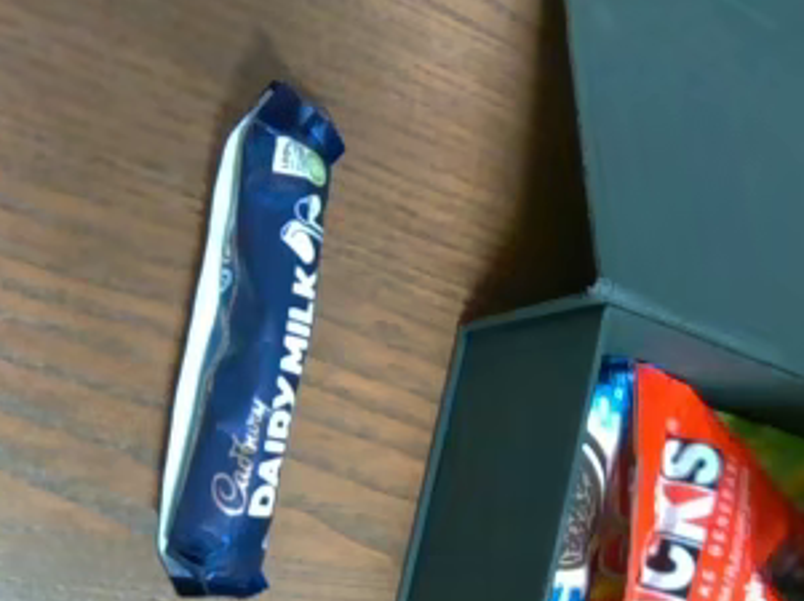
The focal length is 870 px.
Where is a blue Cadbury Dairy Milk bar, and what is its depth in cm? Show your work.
Pixel: (249, 332)
Opposite edges: (201, 594), (291, 92)
Size in pixels = sqrt((291 - 201)**2 + (594 - 92)**2) = 510 px
Actual size ~ 14.7 cm
Distance from the camera = focal length * actual size / size in pixels = 870 * 14.7 / 510 = 25.1 cm
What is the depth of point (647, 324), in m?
0.241
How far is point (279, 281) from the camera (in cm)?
24.8
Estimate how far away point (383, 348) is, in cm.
29.1
